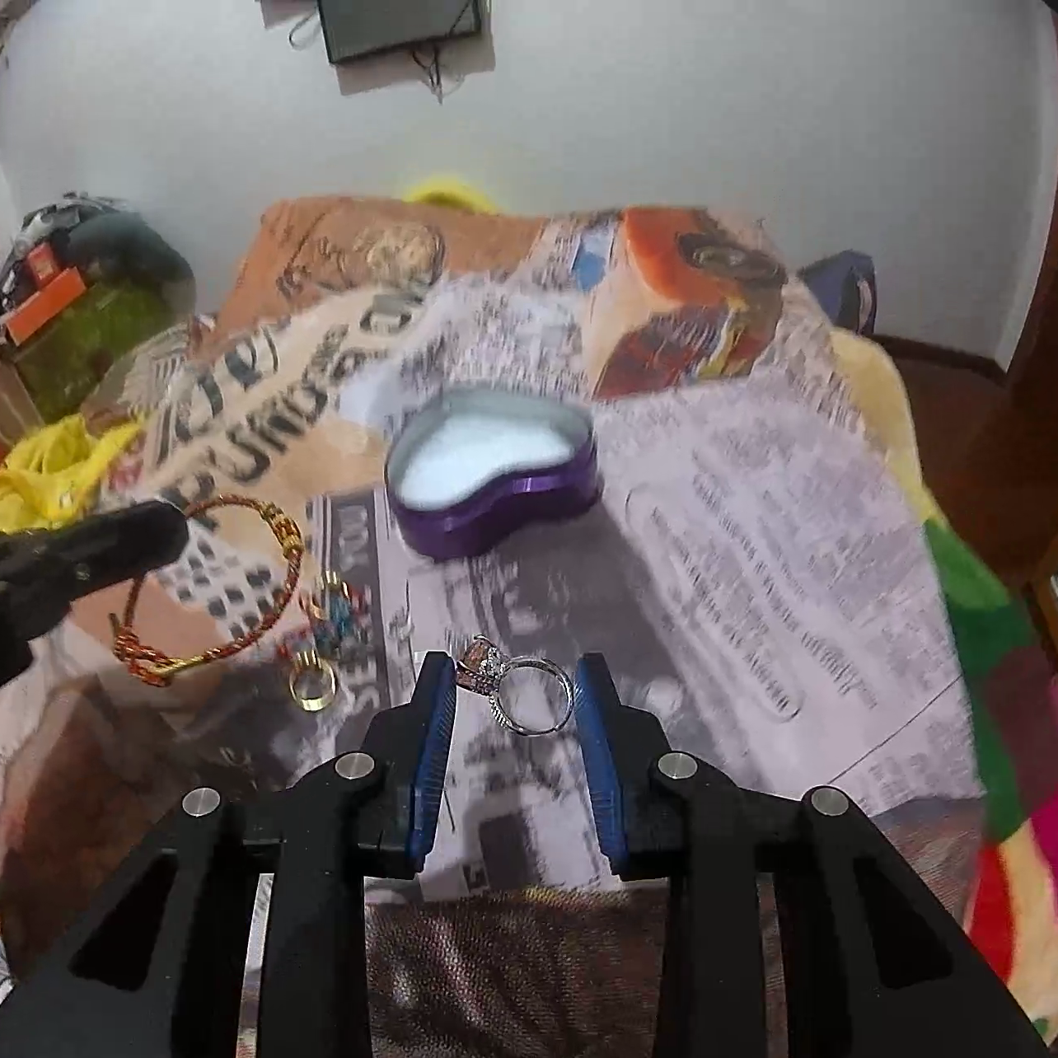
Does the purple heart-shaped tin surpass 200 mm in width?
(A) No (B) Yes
A

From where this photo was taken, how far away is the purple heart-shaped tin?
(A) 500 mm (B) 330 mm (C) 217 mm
C

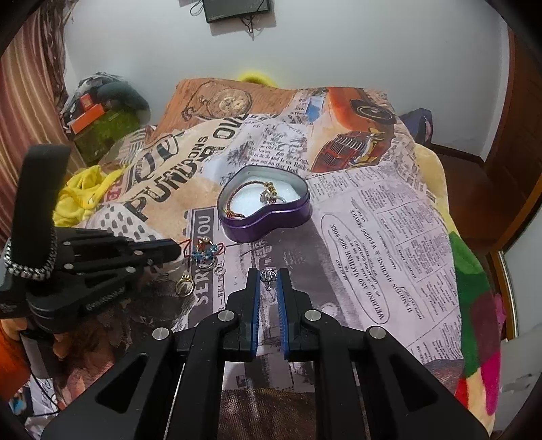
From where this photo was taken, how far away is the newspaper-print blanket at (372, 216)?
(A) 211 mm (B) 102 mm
A

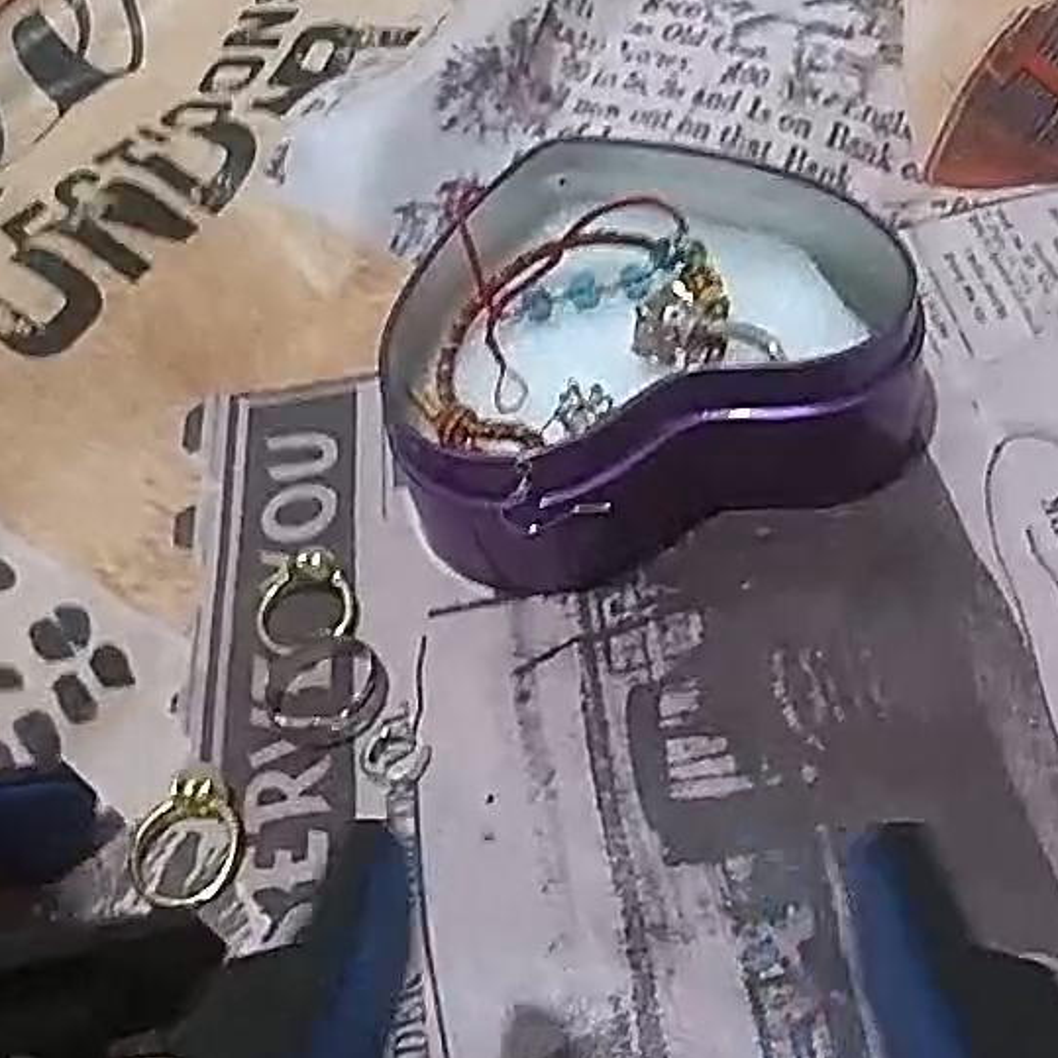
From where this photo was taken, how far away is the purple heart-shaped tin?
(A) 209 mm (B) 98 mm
A

